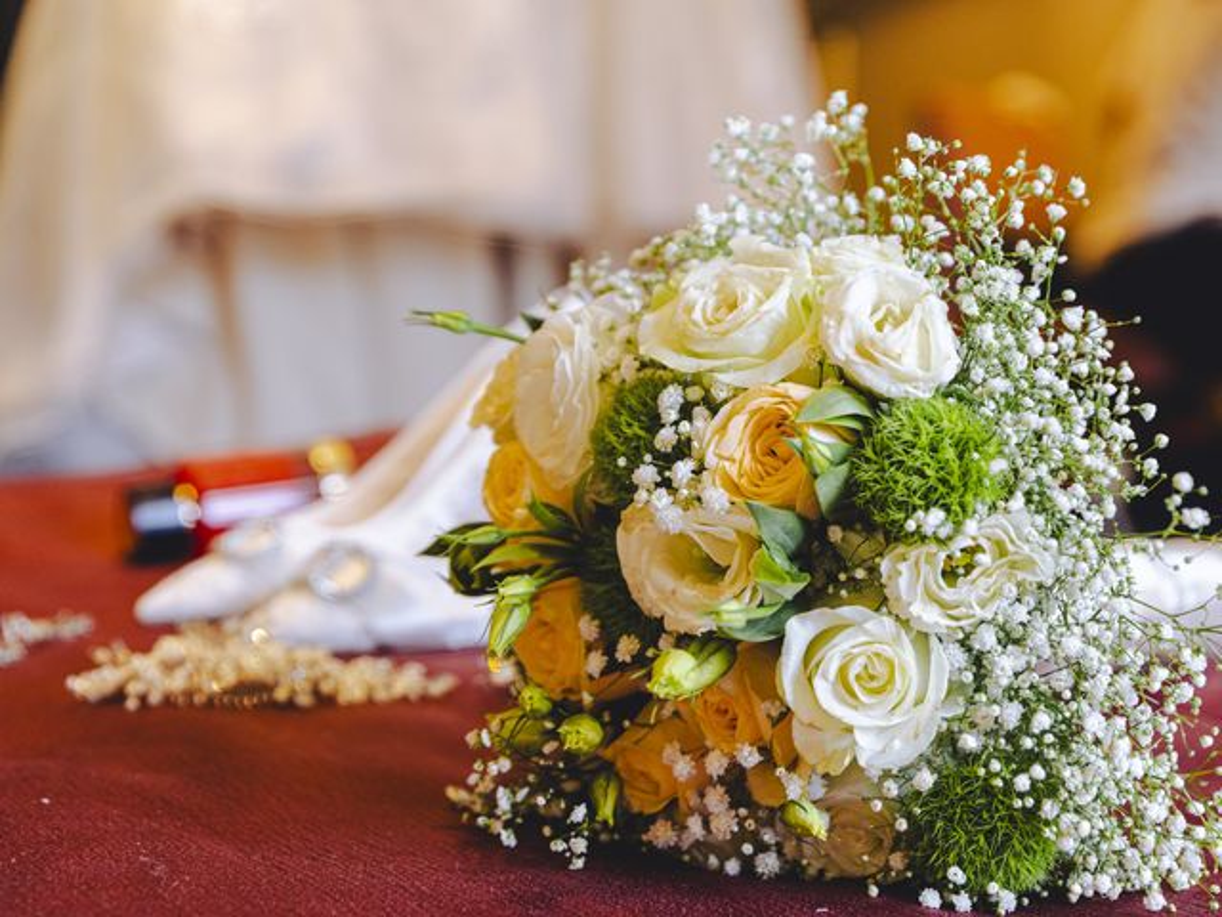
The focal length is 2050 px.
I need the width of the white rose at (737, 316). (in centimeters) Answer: 5.9
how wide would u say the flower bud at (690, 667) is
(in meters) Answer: 0.016
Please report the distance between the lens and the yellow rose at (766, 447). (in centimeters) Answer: 65.9
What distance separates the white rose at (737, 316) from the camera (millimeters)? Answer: 666
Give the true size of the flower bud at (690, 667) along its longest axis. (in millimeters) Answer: 29
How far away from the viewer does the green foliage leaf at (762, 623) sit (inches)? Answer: 25.5
